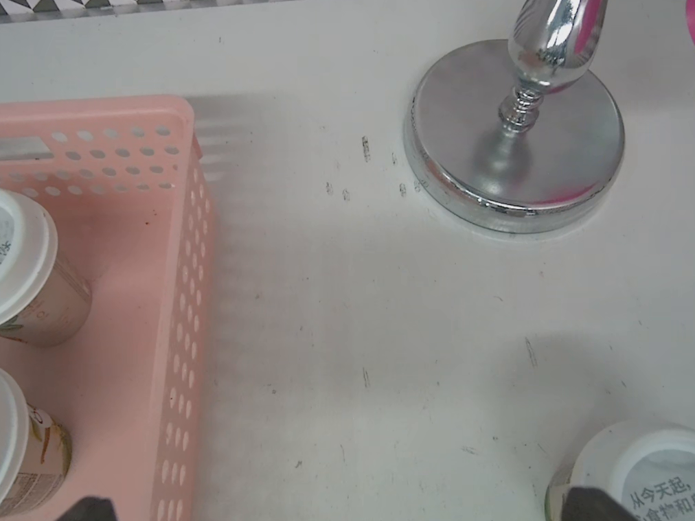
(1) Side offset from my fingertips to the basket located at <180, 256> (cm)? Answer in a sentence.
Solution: The TCP must translate sideways to align with the basket located at <180, 256>, by 6.3 cm to the left.
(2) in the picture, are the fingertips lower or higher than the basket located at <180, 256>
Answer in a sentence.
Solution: The fingertips are lower in the picture.
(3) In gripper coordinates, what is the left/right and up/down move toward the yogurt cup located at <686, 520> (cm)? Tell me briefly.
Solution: Shift 14.3 cm to the right and 7.8 cm down.
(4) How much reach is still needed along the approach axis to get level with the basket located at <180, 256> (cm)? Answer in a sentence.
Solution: Looking down the gripper's axis, the fingertips are behind the basket located at <180, 256> by 13.3 cm.
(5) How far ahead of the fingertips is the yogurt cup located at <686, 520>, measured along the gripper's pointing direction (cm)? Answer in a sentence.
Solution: The axial distance from the jaws to the yogurt cup located at <686, 520> is 5.1 cm.
